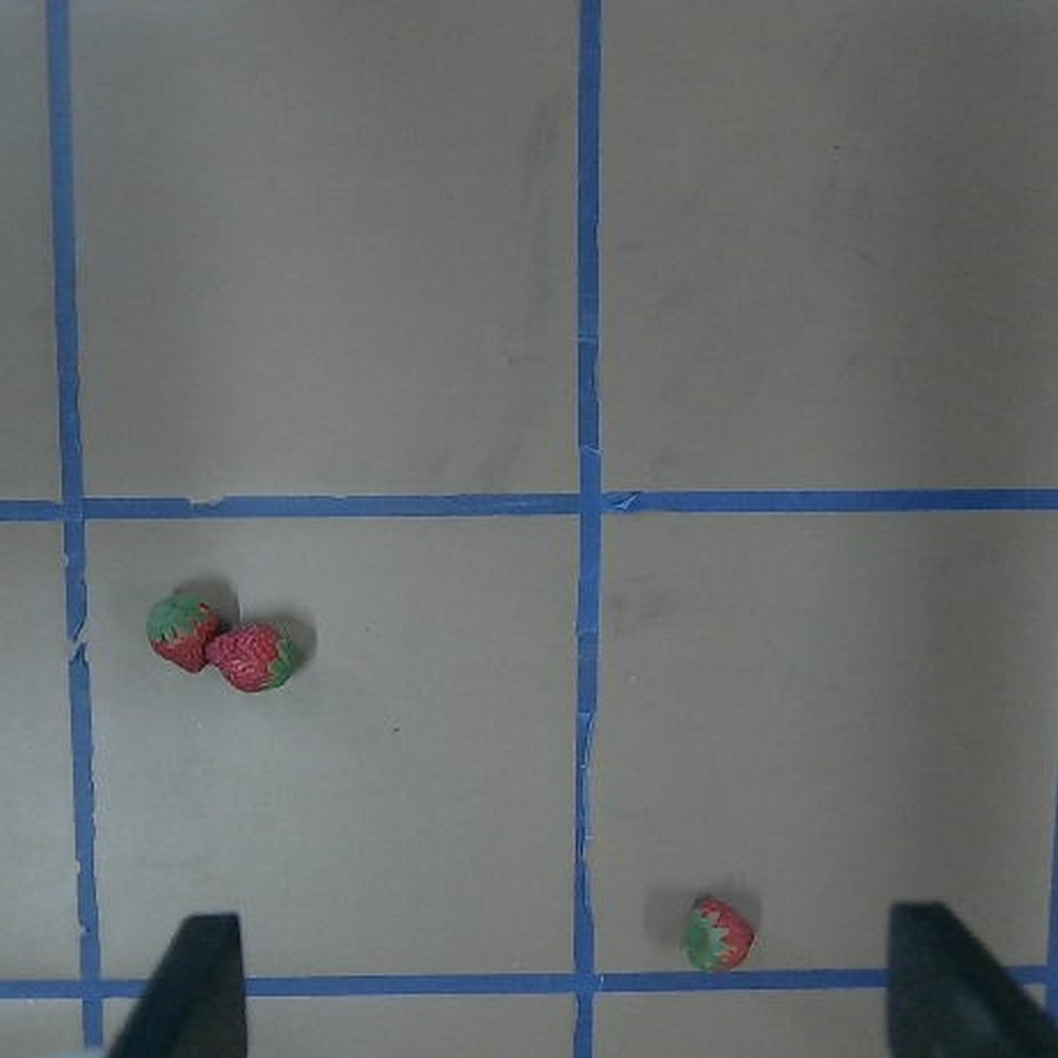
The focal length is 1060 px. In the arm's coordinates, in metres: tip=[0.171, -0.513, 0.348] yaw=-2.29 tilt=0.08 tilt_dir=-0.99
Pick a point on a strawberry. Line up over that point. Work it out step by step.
Strawberry: at (254, 656)
Spot straight below the gripper: (498, 650)
Offset right in the image ≈ -0.110 m
Offset up in the image ≈ 0.004 m
Image right, in the arm's axes = (cos(yaw), sin(yaw)) = (cos(-2.29), sin(-2.29)) = (-0.659, -0.752)
Image up, in the arm's axes = (-sin(yaw), cos(yaw)) = (0.752, -0.659)
Move = offset right × image right + offset up × image up = -0.110 × (-0.659, -0.752) + 0.004 × (0.752, -0.659) = (0.075, 0.080) m
New position = tip + move = (0.171, -0.513) + (0.075, 0.080) = (0.246, -0.433) m
Length of the move = √(0.075² + 0.080²) = 0.110 m
Lined up already (within 0.02 m)? 0.110 ≥ 0.02, so no
